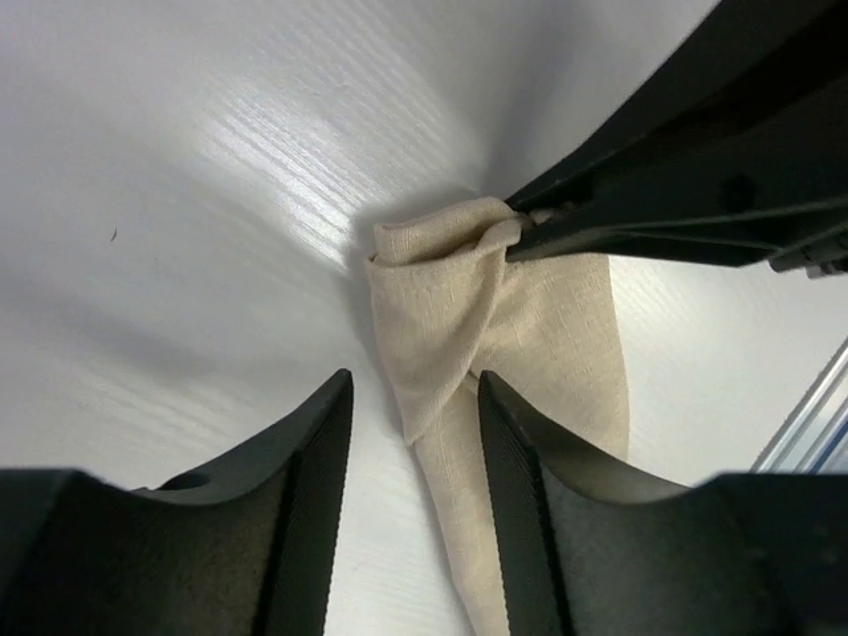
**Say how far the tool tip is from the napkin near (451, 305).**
Something like 3.4 cm.

